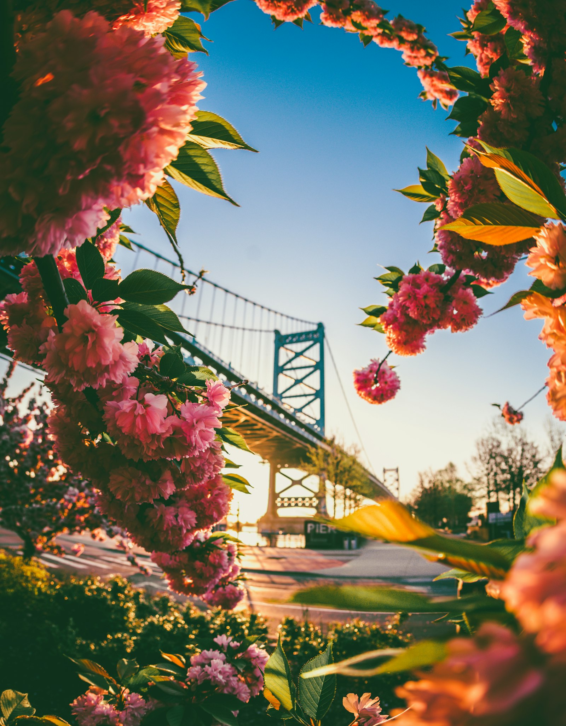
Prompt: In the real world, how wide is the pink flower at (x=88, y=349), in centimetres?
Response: Approximately 5.3 centimetres.

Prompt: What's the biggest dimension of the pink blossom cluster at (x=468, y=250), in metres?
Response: I make the pink blossom cluster at (x=468, y=250) about 0.120 metres.

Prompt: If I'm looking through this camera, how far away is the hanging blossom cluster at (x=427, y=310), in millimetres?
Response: Roughly 551 millimetres from the viewpoint.

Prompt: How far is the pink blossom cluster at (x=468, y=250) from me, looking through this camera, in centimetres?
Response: About 47.9 centimetres.

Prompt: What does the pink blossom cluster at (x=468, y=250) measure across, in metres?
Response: roughly 0.083 metres

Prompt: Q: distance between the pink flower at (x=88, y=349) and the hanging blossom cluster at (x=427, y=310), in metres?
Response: They're about 0.390 metres apart.

